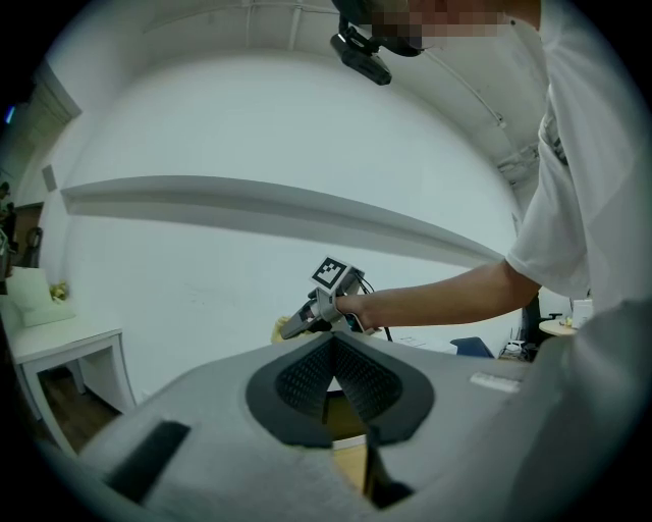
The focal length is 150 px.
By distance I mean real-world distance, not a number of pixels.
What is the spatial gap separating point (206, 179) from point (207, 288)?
1.605ft

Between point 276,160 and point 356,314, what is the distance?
0.708m

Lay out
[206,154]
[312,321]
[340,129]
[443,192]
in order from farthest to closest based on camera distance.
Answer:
[443,192], [340,129], [206,154], [312,321]

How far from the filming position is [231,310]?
584 millimetres

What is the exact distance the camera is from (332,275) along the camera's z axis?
0.273m

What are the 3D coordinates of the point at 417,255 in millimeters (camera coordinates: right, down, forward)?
(543, -21, 872)

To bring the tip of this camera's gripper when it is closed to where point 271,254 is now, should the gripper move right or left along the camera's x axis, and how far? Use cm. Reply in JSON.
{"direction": "left", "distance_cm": 26.3}

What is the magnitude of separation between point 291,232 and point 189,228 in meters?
0.500

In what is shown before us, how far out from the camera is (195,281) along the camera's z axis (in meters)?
0.557

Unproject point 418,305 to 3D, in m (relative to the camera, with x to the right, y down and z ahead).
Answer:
(0.149, 0.078, 0.230)

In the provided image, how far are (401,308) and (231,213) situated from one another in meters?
0.760

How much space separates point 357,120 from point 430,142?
72.2 centimetres

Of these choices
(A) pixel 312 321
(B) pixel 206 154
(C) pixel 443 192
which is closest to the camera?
(A) pixel 312 321

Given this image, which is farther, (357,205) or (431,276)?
(431,276)

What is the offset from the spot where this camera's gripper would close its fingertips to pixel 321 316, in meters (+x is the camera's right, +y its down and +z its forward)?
(-0.021, 0.047, 0.146)

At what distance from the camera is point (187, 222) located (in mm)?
575

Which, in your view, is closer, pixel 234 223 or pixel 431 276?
pixel 234 223

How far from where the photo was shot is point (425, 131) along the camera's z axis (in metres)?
0.998

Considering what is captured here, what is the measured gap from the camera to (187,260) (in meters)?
0.558

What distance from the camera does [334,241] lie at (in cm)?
74.3

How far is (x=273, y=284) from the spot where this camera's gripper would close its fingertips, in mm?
594

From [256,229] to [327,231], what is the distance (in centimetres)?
33.5

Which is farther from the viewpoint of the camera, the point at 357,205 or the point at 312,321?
the point at 357,205

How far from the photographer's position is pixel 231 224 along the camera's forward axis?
63.0cm

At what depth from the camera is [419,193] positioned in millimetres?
816

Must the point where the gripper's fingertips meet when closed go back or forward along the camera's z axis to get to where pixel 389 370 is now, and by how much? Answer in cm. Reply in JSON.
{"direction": "back", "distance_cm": 5.1}

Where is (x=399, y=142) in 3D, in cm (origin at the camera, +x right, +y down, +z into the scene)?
(48.9, -80.5, 85.6)
